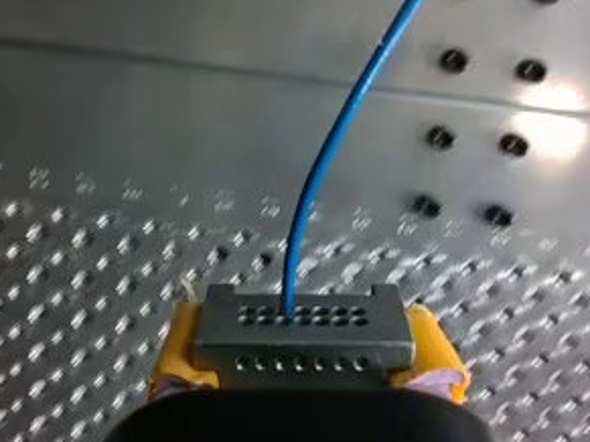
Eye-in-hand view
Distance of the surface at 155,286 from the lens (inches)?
approximately 10.8 inches
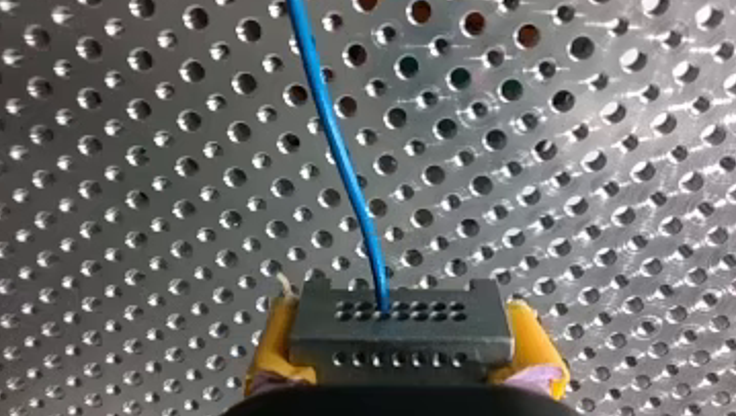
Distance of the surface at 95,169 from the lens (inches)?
approximately 10.5 inches
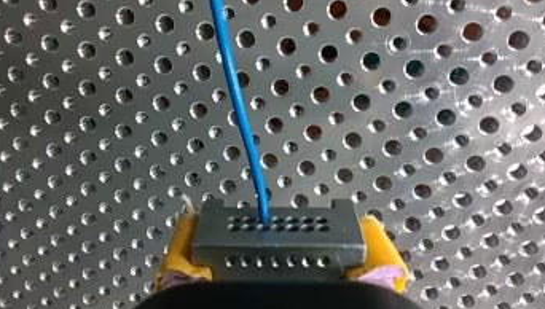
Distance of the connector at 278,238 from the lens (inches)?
approximately 4.4 inches
